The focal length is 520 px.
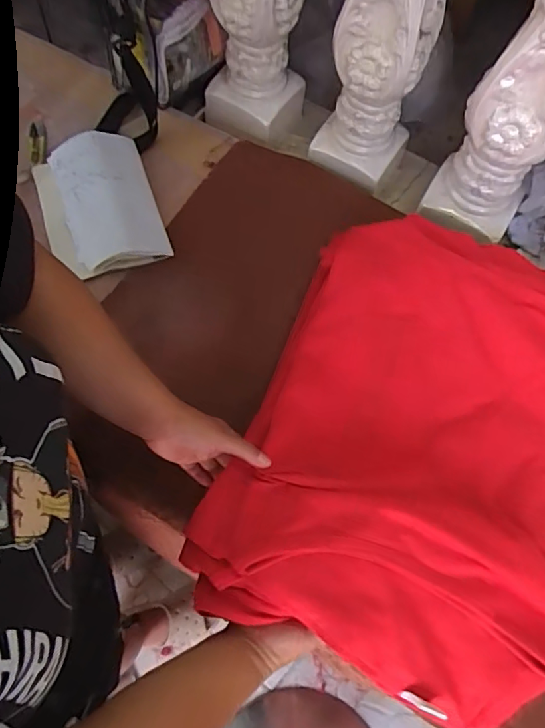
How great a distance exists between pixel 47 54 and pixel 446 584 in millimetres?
943

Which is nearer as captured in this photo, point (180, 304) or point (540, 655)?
point (540, 655)

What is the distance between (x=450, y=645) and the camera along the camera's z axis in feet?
1.51

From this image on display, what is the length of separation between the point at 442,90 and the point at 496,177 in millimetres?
409

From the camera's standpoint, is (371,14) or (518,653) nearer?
(518,653)

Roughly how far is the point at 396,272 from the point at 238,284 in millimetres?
242

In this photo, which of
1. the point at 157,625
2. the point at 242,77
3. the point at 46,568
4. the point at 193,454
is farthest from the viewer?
the point at 157,625

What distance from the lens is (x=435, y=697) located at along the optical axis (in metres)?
0.46

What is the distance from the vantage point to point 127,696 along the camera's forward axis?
1.284ft

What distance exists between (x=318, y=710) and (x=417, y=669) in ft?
2.90

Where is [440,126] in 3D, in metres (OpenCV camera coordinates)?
(0.344, -0.486, 1.064)

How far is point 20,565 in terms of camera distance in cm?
27.3

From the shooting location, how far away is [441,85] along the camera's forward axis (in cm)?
97.8

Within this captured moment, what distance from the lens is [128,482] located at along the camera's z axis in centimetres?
58.2

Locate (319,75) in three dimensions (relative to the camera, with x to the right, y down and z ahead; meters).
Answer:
(0.089, -0.547, 0.987)

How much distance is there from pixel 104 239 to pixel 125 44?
10.56 inches

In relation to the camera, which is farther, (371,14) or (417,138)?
(417,138)

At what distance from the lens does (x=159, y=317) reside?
2.302ft

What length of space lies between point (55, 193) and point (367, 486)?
0.57m

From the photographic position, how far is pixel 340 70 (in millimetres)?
696

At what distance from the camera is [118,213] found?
693mm

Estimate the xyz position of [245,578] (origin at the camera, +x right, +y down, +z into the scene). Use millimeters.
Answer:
(-24, 189, 458)

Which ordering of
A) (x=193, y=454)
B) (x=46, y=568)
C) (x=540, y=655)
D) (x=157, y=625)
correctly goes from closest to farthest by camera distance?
(x=46, y=568)
(x=540, y=655)
(x=193, y=454)
(x=157, y=625)
